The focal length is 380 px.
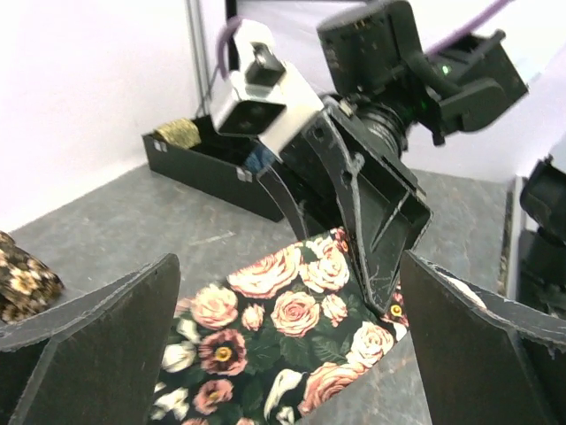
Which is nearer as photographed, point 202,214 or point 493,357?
point 493,357

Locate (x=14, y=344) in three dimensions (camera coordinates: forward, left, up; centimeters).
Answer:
(6.7, 4.7, -2.3)

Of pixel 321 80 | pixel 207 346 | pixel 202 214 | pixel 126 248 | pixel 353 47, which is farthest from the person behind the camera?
pixel 321 80

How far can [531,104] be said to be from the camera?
0.644 m

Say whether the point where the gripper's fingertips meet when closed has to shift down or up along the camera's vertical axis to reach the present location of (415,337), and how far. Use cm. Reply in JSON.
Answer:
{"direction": "down", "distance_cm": 2.4}

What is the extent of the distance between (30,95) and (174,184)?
0.270 m

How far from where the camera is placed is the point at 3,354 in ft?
0.197

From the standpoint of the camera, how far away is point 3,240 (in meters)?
0.444

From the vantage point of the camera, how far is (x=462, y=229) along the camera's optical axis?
57.5 centimetres

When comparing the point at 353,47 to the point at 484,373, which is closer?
the point at 484,373

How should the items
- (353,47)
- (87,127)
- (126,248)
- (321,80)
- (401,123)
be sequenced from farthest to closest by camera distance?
(321,80), (87,127), (126,248), (401,123), (353,47)

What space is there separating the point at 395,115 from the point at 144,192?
1.784 ft

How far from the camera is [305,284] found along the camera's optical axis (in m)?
0.199

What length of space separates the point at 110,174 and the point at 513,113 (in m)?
0.773

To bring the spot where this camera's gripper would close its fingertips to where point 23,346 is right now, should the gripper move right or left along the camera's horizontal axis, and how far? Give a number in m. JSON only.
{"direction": "left", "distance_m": 0.046}

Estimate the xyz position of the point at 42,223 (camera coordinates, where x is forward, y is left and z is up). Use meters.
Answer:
(0.637, 0.396, -0.018)

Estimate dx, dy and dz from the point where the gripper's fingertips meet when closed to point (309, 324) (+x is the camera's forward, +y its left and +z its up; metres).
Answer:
(0.043, -0.011, -0.037)

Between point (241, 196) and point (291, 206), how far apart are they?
0.373 meters

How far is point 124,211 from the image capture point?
66.0cm

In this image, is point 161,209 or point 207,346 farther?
point 161,209

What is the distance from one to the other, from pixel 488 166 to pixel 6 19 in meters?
0.846

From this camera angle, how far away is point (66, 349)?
7.6 cm

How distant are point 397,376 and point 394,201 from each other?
21.0 cm

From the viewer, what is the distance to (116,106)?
0.767 metres

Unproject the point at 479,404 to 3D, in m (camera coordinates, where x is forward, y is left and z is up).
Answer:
(0.084, -0.044, -0.043)

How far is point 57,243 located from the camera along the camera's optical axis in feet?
1.927

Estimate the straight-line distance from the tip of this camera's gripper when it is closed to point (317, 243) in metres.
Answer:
0.064
